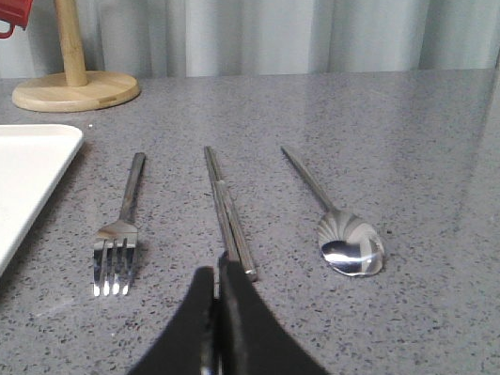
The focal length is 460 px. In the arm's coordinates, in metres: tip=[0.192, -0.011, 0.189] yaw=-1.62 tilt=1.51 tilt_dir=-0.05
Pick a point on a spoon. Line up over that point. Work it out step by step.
Spoon: pixel (351, 244)
Where the gripper would land: below the image
Error right in the image ≈ 0.073 m
Error up in the image ≈ 0.132 m
Image right, in the arm's axes = (cos(yaw), sin(yaw)) = (cos(-1.62), sin(-1.62)) = (-0.049, -0.999)
Image up, in the arm's axes = (-sin(yaw), cos(yaw)) = (0.999, -0.049)
Move = error right × image right + error up × image up = 0.073 × (-0.049, -0.999) + 0.132 × (0.999, -0.049) = (0.128, -0.079) m
Goal = tip + move = (0.192, -0.011) + (0.128, -0.079) = (0.320, -0.090) m
Distance to move = √(0.128² + (-0.079)²) = 0.150 m
Lined up before moving (within 0.02 m)? 0.150 ≥ 0.02, so no
